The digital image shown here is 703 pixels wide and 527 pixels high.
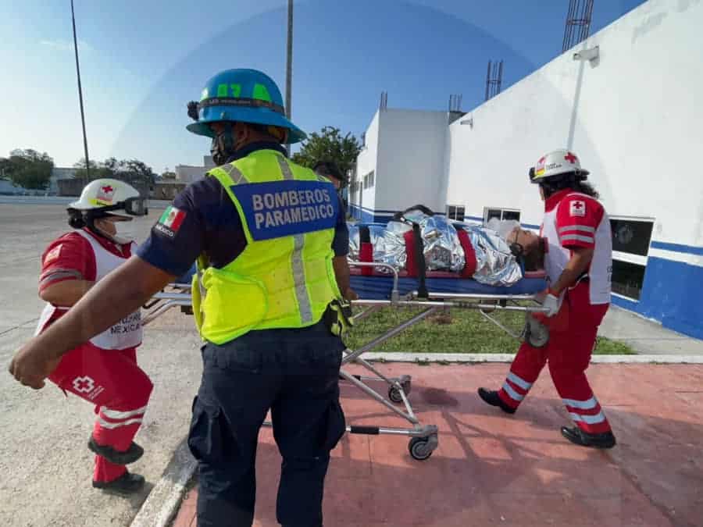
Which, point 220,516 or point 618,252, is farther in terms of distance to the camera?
point 618,252

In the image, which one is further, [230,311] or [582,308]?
[582,308]

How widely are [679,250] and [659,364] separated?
1.85 meters

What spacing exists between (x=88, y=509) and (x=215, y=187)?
6.30 feet

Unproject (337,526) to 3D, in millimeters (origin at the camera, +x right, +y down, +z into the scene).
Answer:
(-67, 1286, 1881)

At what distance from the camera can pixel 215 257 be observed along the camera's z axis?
4.02 ft

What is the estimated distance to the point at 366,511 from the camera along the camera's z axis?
6.50 ft

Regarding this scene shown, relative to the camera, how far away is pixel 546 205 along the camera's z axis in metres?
2.59

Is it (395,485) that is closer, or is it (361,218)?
(395,485)

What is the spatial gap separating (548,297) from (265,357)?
1791mm

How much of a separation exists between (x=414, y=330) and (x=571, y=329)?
8.47ft

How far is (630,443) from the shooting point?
8.66 feet

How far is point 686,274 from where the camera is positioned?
4.79m

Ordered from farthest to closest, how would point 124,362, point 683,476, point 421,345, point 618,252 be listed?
point 618,252 → point 421,345 → point 683,476 → point 124,362

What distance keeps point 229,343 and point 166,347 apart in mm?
3341

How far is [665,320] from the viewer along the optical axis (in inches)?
202

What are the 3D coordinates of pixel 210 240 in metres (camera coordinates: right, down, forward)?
(-0.43, -0.07, 1.18)

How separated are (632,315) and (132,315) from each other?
643 cm

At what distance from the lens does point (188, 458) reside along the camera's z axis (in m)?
2.29

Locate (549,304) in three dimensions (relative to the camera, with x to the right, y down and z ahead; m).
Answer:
(1.18, 0.25, 2.29)

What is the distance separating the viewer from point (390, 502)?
205cm

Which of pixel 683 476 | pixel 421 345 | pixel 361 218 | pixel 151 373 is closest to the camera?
pixel 683 476

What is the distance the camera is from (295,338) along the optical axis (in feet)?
4.27
